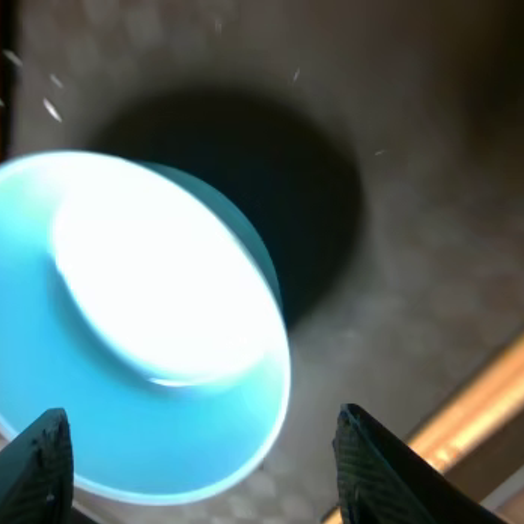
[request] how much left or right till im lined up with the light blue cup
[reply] Left 1.5 centimetres
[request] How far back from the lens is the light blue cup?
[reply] 17.5 centimetres
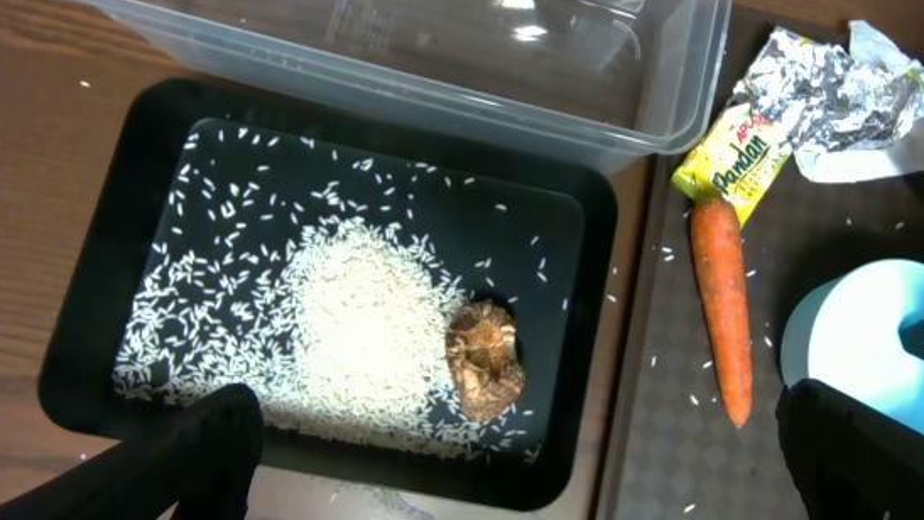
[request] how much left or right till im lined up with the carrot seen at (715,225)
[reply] Right 11.3 centimetres
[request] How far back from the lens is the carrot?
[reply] 32.2 centimetres
